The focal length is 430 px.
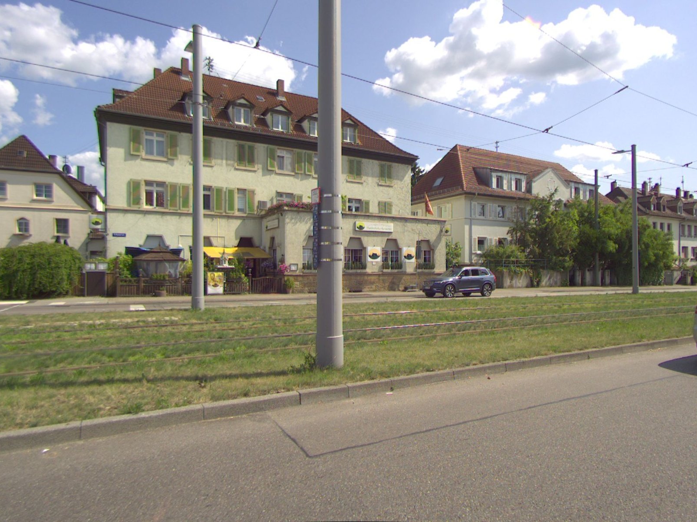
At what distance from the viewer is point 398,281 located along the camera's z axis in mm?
29977

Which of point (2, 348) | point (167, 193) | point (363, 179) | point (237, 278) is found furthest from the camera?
point (363, 179)

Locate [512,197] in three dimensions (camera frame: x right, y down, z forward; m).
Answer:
(15.29, -5.71, 39.57)

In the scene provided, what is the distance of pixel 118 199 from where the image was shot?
25740mm

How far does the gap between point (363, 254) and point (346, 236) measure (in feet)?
5.71

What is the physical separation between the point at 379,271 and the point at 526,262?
1509cm

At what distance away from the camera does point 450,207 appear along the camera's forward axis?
132 feet

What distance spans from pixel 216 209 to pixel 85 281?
901 cm

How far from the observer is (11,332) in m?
9.08

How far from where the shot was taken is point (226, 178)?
28.8 m

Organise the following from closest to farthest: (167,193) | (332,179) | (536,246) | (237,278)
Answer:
(332,179) → (237,278) → (167,193) → (536,246)

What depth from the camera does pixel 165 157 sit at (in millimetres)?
26961

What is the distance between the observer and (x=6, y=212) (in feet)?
125

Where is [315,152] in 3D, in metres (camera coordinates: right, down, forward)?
(-0.44, -1.38, 5.69)

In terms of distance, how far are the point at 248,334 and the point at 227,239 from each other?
2105 cm

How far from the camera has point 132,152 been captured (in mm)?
26156

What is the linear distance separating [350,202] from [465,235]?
12216 millimetres

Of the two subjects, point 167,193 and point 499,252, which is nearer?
point 167,193

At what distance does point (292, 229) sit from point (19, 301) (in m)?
13.5

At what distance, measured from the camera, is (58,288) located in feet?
71.1

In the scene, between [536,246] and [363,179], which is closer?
[363,179]

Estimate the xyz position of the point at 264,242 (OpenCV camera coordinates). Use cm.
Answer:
(-559, -116, 2886)

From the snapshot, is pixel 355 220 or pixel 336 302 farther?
pixel 355 220
